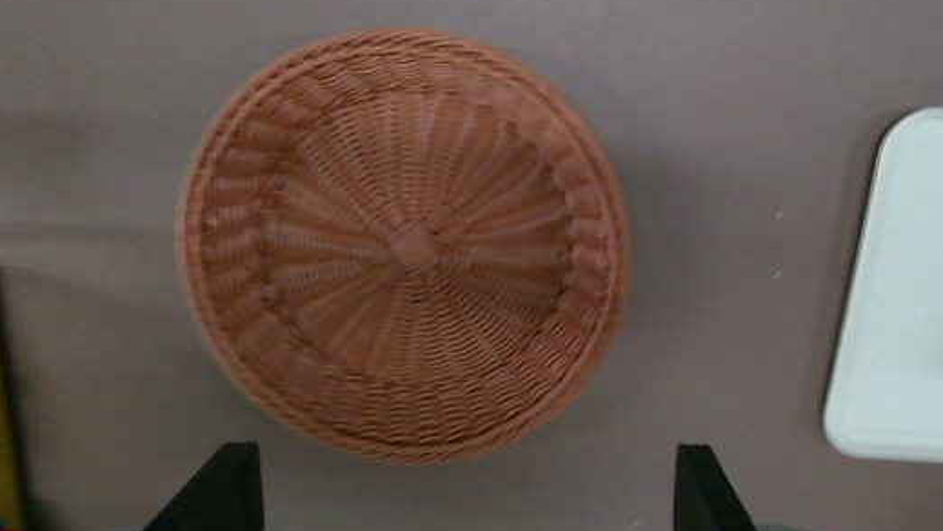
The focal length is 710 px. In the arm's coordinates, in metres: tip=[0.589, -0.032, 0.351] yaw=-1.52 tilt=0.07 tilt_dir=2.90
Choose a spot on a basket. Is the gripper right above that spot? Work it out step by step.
Basket: at (404, 248)
Spot straight below the gripper: (515, 193)
Offset right in the image ~ -0.080 m
Offset up in the image ~ -0.039 m
Image right, in the arm's axes = (cos(yaw), sin(yaw)) = (cos(-1.52), sin(-1.52)) = (0.051, -0.999)
Image up, in the arm's axes = (-sin(yaw), cos(yaw)) = (0.999, 0.051)
Move = offset right * image right + offset up * image up = -0.080 * (0.051, -0.999) + (-0.039) * (0.999, 0.051) = (-0.043, 0.078) m
Goal = tip + move = (0.589, -0.032) + (-0.043, 0.078) = (0.546, 0.046) m
Distance to move = sqrt((-0.043)**2 + 0.078**2) = 0.089 m
Lined up (within 0.02 m)? 0.089 >= 0.02, so no
